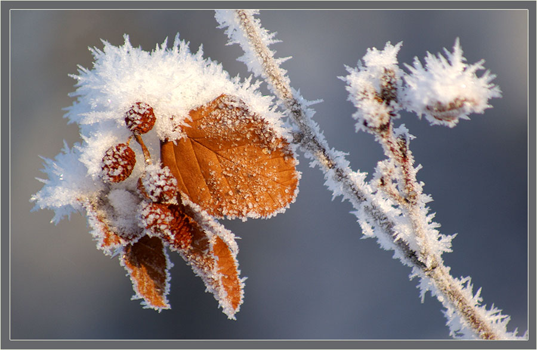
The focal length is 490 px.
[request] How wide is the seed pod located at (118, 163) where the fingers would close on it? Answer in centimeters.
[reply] 1.0 centimeters.
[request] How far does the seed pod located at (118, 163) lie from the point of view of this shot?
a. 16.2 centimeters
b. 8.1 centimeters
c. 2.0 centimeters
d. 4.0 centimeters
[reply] a. 16.2 centimeters
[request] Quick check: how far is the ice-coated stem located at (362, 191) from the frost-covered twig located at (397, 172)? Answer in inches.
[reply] 0.6 inches.
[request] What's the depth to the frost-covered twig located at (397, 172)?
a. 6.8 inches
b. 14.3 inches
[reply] a. 6.8 inches
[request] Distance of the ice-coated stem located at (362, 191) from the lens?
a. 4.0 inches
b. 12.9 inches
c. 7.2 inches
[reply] c. 7.2 inches
